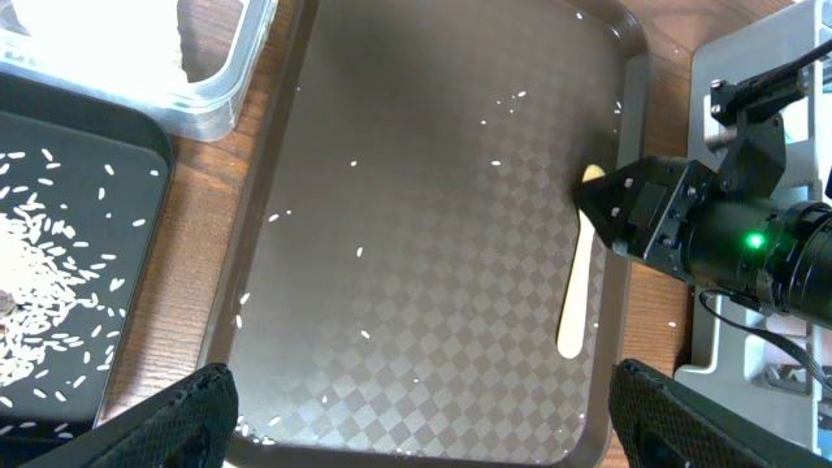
How far should the end effector advance along its axis to be level with the dark brown serving tray near (394, 286)?
A: 10.4 cm
B: 17.7 cm
=> B: 17.7 cm
How far left or right should I steer the arm to line up with the dark brown serving tray near (394, 286)?
=> left by 1.6 cm
